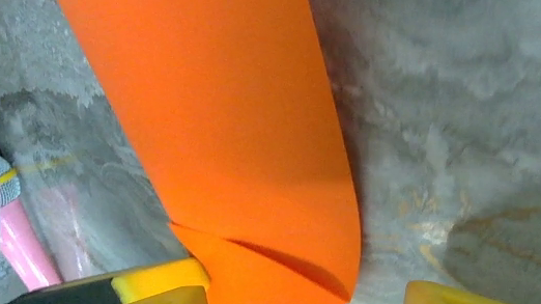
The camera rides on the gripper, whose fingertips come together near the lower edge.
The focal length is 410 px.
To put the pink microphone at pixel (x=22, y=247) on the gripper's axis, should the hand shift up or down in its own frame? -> down
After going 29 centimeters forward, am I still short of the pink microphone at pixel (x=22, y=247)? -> no
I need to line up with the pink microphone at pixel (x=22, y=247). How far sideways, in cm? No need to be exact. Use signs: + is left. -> +25
